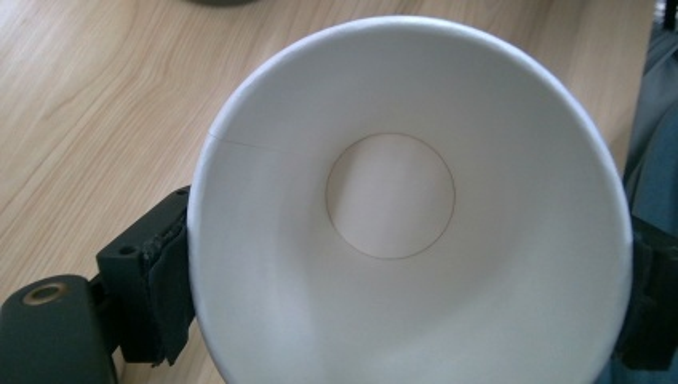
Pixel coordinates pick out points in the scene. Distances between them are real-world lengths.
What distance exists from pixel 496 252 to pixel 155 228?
9.0cm

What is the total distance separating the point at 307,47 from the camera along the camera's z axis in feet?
0.238

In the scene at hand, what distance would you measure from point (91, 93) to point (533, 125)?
9.26 inches

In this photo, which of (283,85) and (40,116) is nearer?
(283,85)

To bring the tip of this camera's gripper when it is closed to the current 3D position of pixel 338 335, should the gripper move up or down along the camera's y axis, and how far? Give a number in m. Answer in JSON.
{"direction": "down", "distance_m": 0.033}

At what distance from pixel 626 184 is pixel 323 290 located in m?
0.241

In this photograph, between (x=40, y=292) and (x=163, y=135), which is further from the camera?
(x=163, y=135)

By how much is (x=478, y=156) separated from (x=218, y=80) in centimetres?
17.2

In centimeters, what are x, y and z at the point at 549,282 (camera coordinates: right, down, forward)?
(5.1, 2.2, 8.3)

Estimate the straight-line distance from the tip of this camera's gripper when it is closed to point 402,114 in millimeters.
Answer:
37

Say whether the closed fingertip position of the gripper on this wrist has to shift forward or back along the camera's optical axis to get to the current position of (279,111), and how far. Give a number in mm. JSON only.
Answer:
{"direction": "back", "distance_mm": 28}

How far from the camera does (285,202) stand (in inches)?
4.42

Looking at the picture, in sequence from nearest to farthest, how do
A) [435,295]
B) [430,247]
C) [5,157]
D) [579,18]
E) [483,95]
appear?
[483,95] → [435,295] → [430,247] → [5,157] → [579,18]

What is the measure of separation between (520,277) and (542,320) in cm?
1.2

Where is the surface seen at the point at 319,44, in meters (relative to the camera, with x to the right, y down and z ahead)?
(-0.004, -0.031, 0.073)

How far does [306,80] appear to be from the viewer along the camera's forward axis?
0.082m

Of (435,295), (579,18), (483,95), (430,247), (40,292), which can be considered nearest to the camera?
(40,292)

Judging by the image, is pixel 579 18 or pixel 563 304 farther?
pixel 579 18

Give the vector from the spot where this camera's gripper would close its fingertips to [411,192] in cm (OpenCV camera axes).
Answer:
(2.2, -0.7, 3.8)

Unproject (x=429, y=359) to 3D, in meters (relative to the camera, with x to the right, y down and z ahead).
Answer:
(0.024, 0.045, 0.093)

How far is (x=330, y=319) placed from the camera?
10.1 centimetres

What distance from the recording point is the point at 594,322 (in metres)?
0.071

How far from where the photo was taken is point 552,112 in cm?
7.3

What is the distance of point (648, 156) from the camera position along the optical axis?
8.59 inches

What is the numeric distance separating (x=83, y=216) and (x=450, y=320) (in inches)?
7.77

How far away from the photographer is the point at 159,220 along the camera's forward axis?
0.241 feet

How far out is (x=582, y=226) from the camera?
0.249ft
